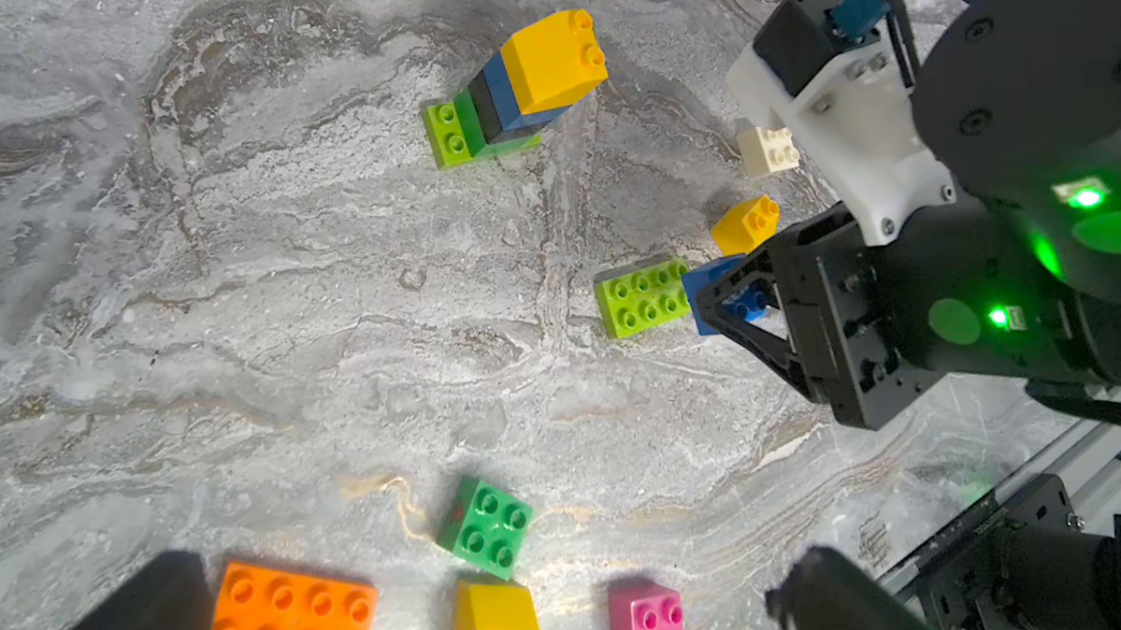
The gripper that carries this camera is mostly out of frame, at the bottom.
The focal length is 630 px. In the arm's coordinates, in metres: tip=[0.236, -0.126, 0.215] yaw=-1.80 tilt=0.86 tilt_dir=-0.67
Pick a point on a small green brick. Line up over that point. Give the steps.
Small green brick: pixel (488, 523)
Spot straight below the gripper: (293, 487)
Error right in the picture ≈ 0.087 m
Error up in the picture ≈ -0.018 m
Picture right, in the arm's axes = (cos(yaw), sin(yaw)) = (cos(-1.80), sin(-1.80)) = (-0.227, -0.974)
Picture up, in the arm's axes = (-sin(yaw), cos(yaw)) = (0.974, -0.227)
Move = error right × picture right + error up × picture up = 0.087 × (-0.227, -0.974) + (-0.018) × (0.974, -0.227) = (-0.037, -0.081) m
New position = tip + move = (0.236, -0.126) + (-0.037, -0.081) = (0.199, -0.207) m
Length of the move = √((-0.037)² + (-0.081)²) = 0.089 m
Lined up already (within 0.02 m)? 0.089 ≥ 0.02, so no
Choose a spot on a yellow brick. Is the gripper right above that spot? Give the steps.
Yellow brick: pixel (556, 64)
Spot straight below the gripper: (293, 487)
Error right in the picture ≈ 0.084 m
Error up in the picture ≈ 0.167 m
Picture right, in the arm's axes = (cos(yaw), sin(yaw)) = (cos(-1.80), sin(-1.80)) = (-0.227, -0.974)
Picture up, in the arm's axes = (-sin(yaw), cos(yaw)) = (0.974, -0.227)
Move = error right × picture right + error up × picture up = 0.084 × (-0.227, -0.974) + 0.167 × (0.974, -0.227) = (0.144, -0.120) m
New position = tip + move = (0.236, -0.126) + (0.144, -0.120) = (0.380, -0.246) m
Length of the move = √(0.144² + (-0.120)²) = 0.187 m
Lined up (within 0.02 m)? 0.187 ≥ 0.02, so no
